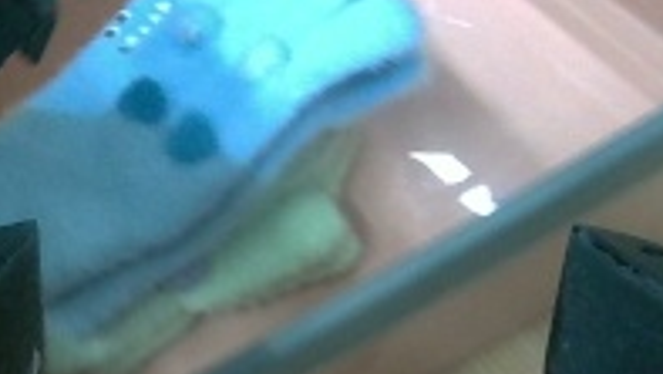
Could you check if point (476, 254) is closer to the camera than 6.3 cm? (yes/no)
No.

How far into the scene is point (493, 35), counting from the camera?
27.3 cm.

From this vantage point, how far off is point (338, 365)?
15.3 cm.

Estimate how far from the lens point (472, 348) is.
20.3 cm.

Is point (220, 69) farther from the camera than point (634, 133), or is it the other way around?
Point (220, 69).

How far is point (156, 85) away from point (493, 35)?
13.8 cm.

